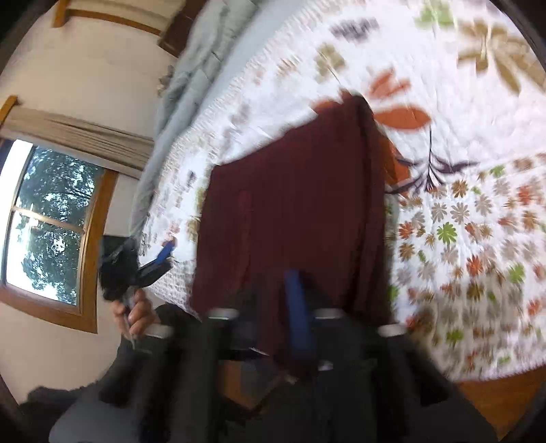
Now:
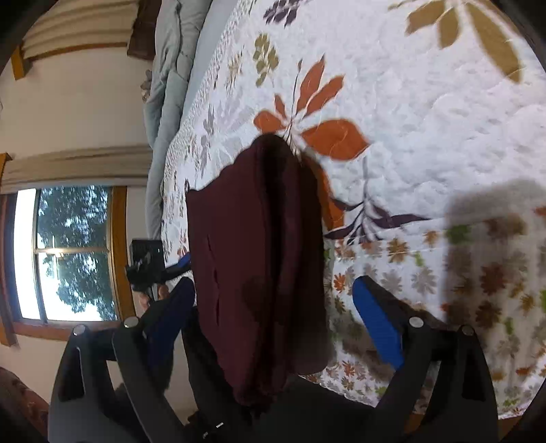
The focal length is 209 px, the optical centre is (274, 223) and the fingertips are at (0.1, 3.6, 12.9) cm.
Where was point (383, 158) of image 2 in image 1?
[443, 128]
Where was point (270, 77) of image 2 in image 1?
[334, 75]
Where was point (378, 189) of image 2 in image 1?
[440, 147]
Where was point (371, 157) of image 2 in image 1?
[434, 127]
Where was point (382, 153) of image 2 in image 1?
[442, 125]
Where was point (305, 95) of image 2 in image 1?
[374, 89]
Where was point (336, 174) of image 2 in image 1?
[404, 141]
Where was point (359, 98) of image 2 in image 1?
[424, 93]
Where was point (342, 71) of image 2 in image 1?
[408, 76]
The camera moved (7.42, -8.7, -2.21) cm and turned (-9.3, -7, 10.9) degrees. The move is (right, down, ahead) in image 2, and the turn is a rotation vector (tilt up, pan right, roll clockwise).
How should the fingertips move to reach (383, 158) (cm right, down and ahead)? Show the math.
Match in image 1: (443, 128)
Lens distortion: too large to triangulate
Depth ~ 11.2 cm
Right of the camera ~ 6.7 cm
Down from the camera ~ -4.0 cm
From the fingertips = (right, down, depth) - fingertips = (6.7, -4.0, 11.2) - (0.1, 3.6, 12.9) = (6.6, -7.6, -1.7) cm
Between the fingers? no
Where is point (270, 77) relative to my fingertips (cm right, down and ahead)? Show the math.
Match in image 1: (334, 75)
Lens distortion: too large to triangulate
Depth ~ 21.6 cm
Right of the camera ~ -0.5 cm
Down from the camera ~ -18.4 cm
From the fingertips = (right, down, depth) - fingertips = (-0.5, -18.4, 21.6) - (0.1, 3.6, 12.9) = (-0.6, -22.0, 8.7) cm
Between the fingers? no
